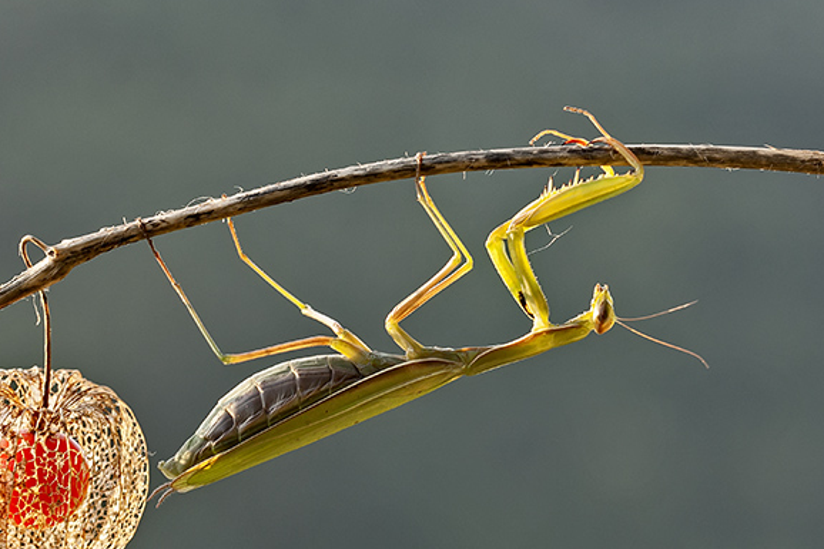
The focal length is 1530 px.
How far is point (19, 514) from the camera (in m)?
0.21
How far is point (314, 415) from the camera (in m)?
0.22
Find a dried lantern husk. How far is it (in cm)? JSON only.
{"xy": [39, 491], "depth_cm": 20.7}
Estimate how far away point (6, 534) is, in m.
0.21
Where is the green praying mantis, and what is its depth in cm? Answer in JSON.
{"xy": [407, 372], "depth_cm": 22.7}
